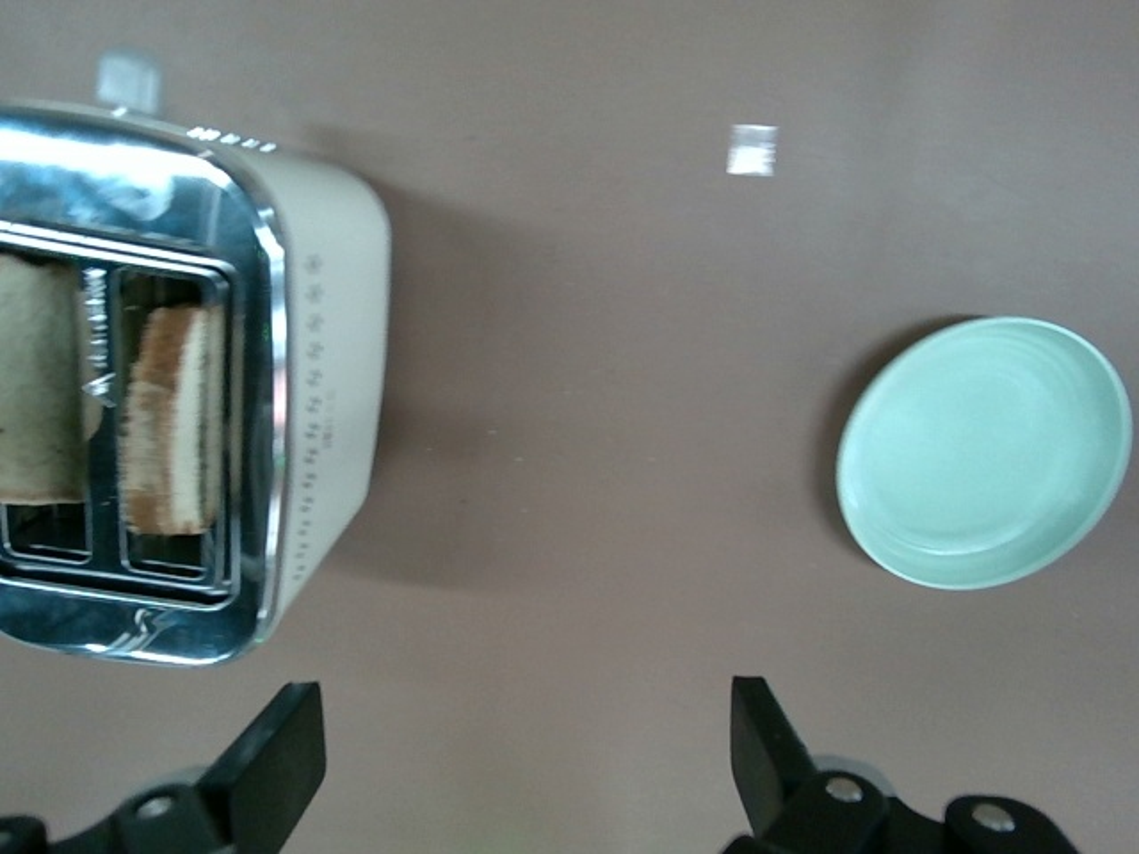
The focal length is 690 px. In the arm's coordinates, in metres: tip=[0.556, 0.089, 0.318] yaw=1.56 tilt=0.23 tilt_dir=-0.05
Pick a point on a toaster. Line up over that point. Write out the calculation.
Toaster: at (330, 392)
Going straight down, the gripper lands at: (563, 375)
Gap right in the picture ≈ -0.114 m
Gap up in the picture ≈ 0.024 m, ignoring height (the point only appears below the landing spot because of the viewpoint)
Picture right, in the arm's axes = (cos(yaw), sin(yaw)) = (cos(1.56), sin(1.56)) = (0.011, 1.000)
Picture up, in the arm's axes = (-sin(yaw), cos(yaw)) = (-1.000, 0.011)
Move = gap right × picture right + gap up × picture up = -0.114 × (0.011, 1.000) + 0.024 × (-1.000, 0.011) = (-0.025, -0.114) m
Target = tip + move = (0.556, 0.089) + (-0.025, -0.114) = (0.531, -0.025) m
Distance to move = √((-0.025)² + (-0.114)²) = 0.117 m
Lined up already (within 0.02 m)? 0.117 ≥ 0.02, so no
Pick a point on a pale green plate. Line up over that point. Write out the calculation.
Pale green plate: at (985, 454)
Going straight down, the gripper lands at: (563, 375)
Gap right in the picture ≈ 0.299 m
Gap up in the picture ≈ -0.061 m
Picture right, in the arm's axes = (cos(yaw), sin(yaw)) = (cos(1.56), sin(1.56)) = (0.011, 1.000)
Picture up, in the arm's axes = (-sin(yaw), cos(yaw)) = (-1.000, 0.011)
Move = gap right × picture right + gap up × picture up = 0.299 × (0.011, 1.000) + (-0.061) × (-1.000, 0.011) = (0.064, 0.298) m
Target = tip + move = (0.556, 0.089) + (0.064, 0.298) = (0.620, 0.387) m
Distance to move = √(0.064² + 0.298²) = 0.305 m
Lined up already (within 0.02 m)? 0.305 ≥ 0.02, so no
